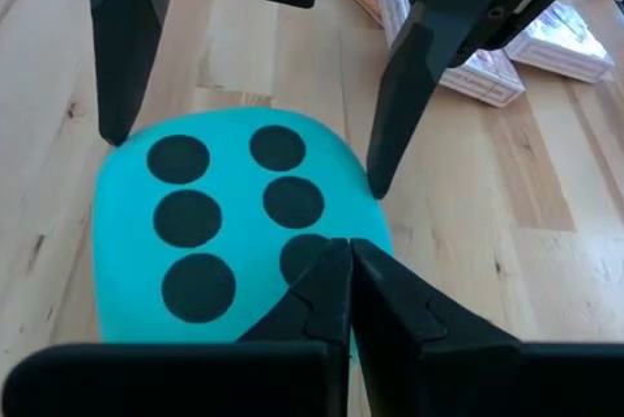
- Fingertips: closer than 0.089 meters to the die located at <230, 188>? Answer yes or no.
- Yes
